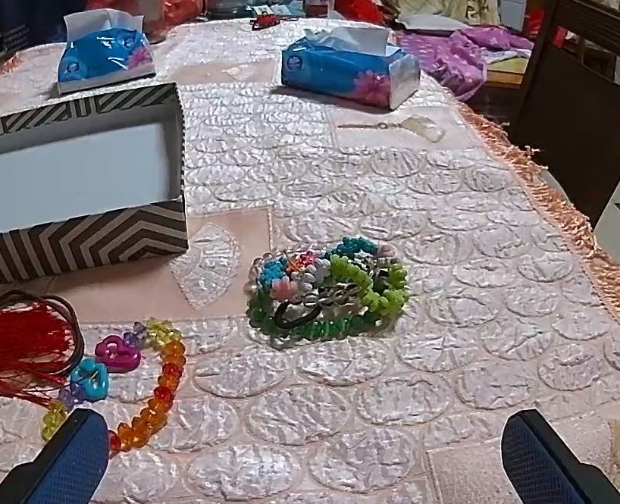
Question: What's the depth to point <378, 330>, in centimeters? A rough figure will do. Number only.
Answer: 23

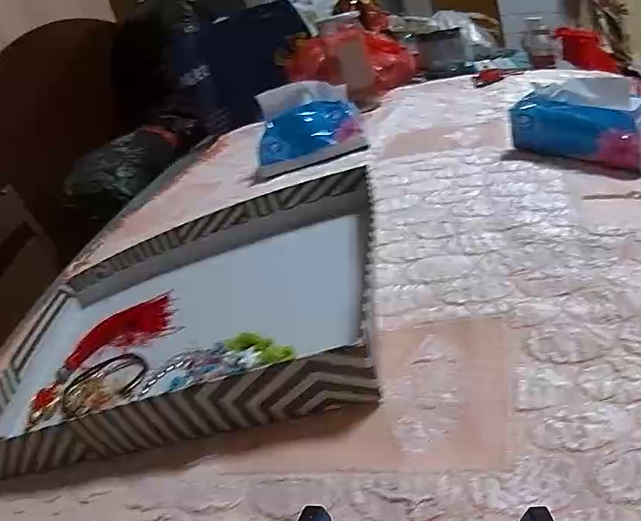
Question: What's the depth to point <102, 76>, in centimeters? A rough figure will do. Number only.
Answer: 139

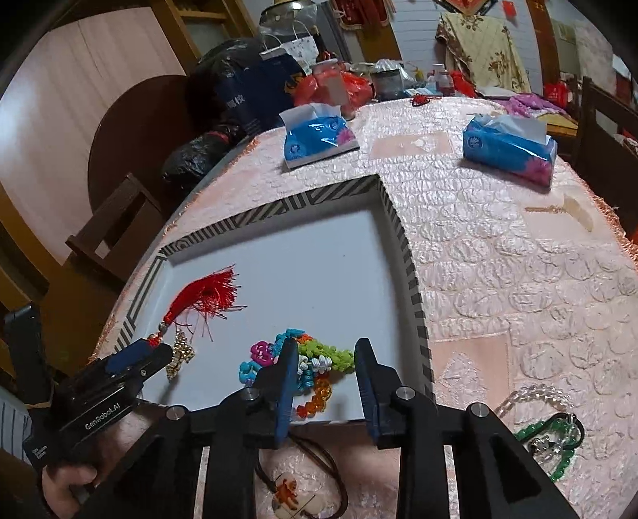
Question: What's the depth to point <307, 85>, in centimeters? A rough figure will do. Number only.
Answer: 57

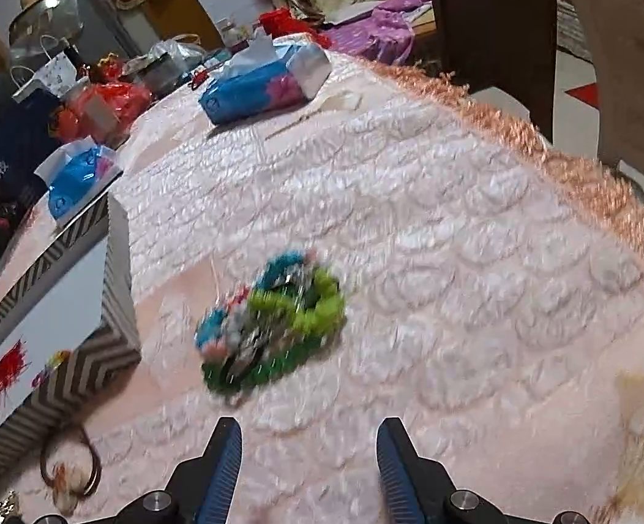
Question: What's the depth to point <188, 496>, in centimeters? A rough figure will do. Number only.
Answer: 7

